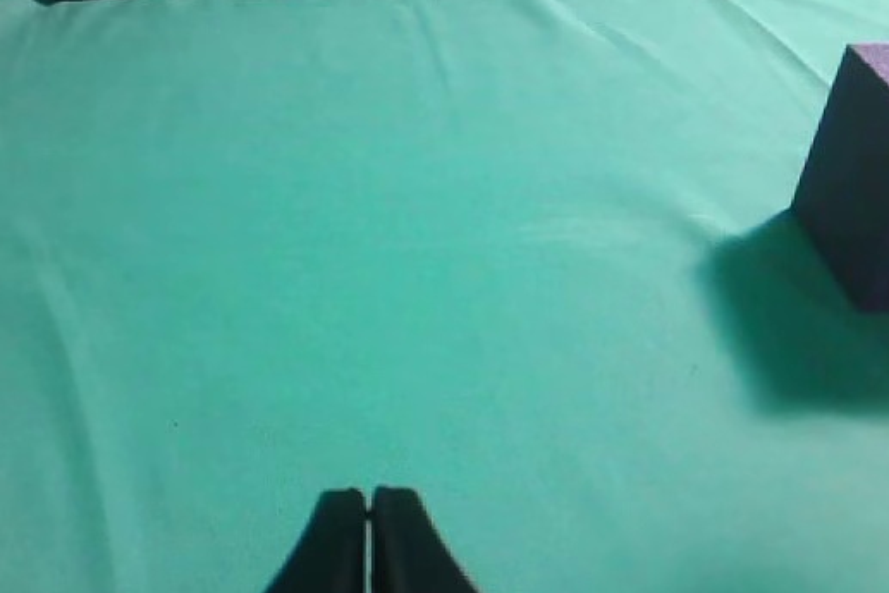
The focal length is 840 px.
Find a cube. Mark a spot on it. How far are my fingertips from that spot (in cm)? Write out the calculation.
Where the fingertips would meet: pixel (373, 559), depth ≈ 12.0 cm
Cube: pixel (860, 177), depth ≈ 33.2 cm
Forward = object depth − fingertip depth = 33.2 − 12.0 = 21.2 cm
Right of the fingertips ≈ 19.3 cm
Down from the fingertips ≈ -9.3 cm
Distance = √(forward² + right² + down²) = √(21.2² + 19.3² + (-9.3)²) = 30.1 cm
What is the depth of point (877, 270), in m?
0.325
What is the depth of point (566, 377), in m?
0.315
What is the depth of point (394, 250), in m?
0.384
